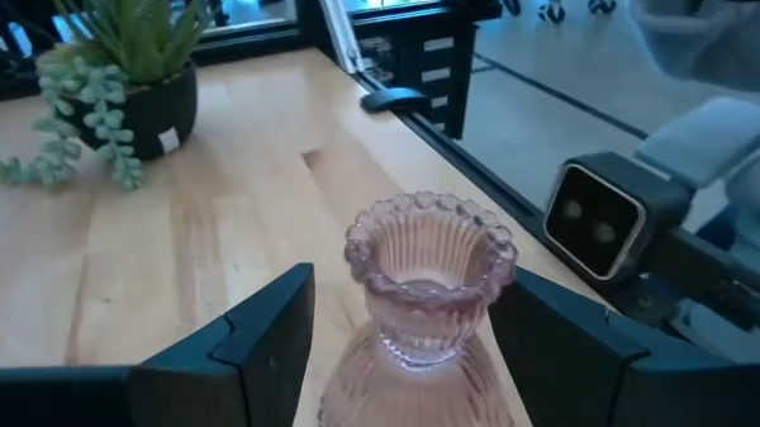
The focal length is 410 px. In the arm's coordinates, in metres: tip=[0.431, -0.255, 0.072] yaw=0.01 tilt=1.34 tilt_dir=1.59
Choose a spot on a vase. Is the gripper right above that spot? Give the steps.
Vase: at (428, 254)
Spot straight below the gripper: (392, 417)
Offset right in the image ≈ 0.009 m
Offset up in the image ≈ 0.003 m
Image right, in the arm's axes = (cos(yaw), sin(yaw)) = (cos(0.01), sin(0.01)) = (1.000, 0.010)
Image up, in the arm's axes = (-sin(yaw), cos(yaw)) = (-0.010, 1.000)
Move = offset right * image right + offset up * image up = 0.009 * (1.000, 0.010) + 0.003 * (-0.010, 1.000) = (0.009, 0.003) m
Target = tip + move = (0.431, -0.255) + (0.009, 0.003) = (0.440, -0.252) m
Length of the move = sqrt(0.009^2 + 0.003^2) = 0.009 m
Lined up (within 0.02 m)? 0.009 < 0.02, so yes
